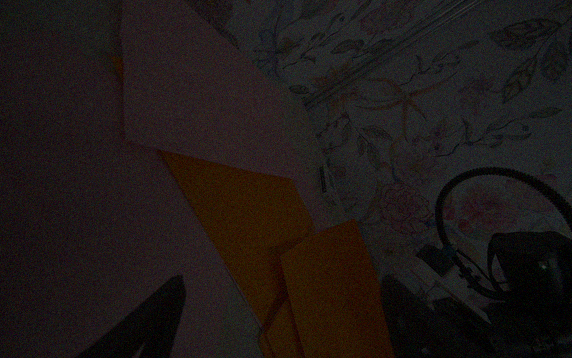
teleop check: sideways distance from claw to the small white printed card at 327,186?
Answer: right by 110 millimeters
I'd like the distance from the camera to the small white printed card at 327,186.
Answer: 499 millimeters
